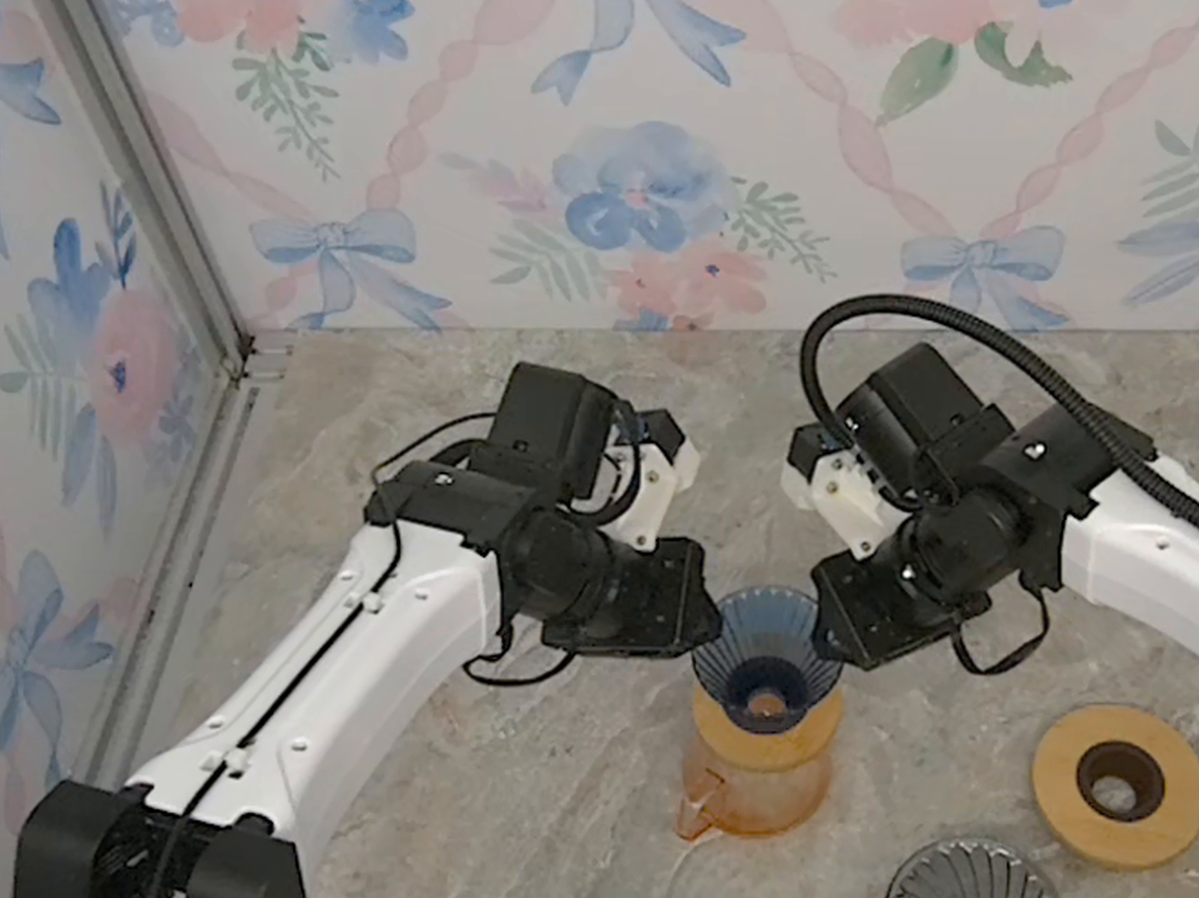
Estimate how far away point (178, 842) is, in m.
0.449
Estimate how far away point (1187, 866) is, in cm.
91.5
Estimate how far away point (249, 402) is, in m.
1.211
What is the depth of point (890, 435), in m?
0.705
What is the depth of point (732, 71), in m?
1.065
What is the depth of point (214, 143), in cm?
110.7
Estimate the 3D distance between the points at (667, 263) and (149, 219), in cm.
42.7
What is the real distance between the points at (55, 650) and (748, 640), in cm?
52.1
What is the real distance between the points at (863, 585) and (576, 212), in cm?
53.7
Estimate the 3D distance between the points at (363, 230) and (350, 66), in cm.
16.8
